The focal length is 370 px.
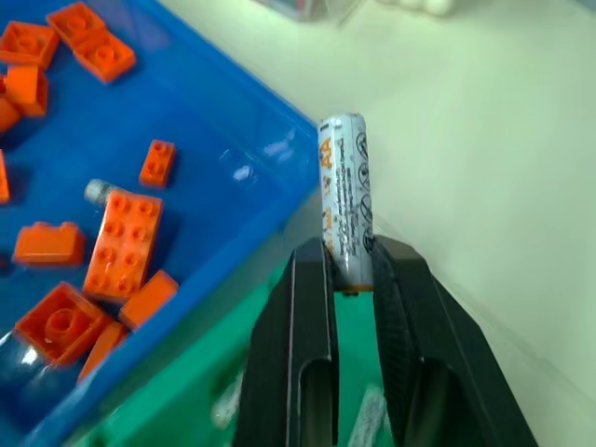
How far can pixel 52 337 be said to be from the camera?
0.184 m

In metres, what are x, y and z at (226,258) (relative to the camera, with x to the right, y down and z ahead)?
(-0.034, 0.018, 0.187)

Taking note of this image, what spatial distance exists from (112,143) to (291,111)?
0.414 ft

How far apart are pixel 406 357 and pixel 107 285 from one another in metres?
0.187

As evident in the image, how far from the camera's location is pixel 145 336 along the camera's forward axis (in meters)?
0.162

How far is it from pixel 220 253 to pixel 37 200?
0.131 m

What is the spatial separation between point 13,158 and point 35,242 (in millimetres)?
68

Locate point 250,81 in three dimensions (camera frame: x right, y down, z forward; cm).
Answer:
(-2.7, -8.7, 22.4)

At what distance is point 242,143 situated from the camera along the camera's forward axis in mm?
261

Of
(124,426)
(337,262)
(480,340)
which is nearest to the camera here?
(480,340)

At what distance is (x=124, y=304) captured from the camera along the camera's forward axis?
0.208m

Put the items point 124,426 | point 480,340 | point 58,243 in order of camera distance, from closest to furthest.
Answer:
point 480,340, point 124,426, point 58,243

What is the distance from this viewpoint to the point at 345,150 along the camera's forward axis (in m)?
0.100

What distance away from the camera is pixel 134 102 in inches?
10.34

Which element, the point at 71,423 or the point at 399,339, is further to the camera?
the point at 71,423

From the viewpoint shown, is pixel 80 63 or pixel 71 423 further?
pixel 80 63

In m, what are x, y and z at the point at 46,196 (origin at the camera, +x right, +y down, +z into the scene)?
(-0.156, -0.017, 0.227)

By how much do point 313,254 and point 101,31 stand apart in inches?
11.06

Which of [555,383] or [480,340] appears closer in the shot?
[480,340]

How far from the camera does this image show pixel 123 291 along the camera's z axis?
202 mm

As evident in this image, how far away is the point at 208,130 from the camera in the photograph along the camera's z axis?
26.8 centimetres

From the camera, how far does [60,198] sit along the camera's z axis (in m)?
0.228

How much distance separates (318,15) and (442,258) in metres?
0.259
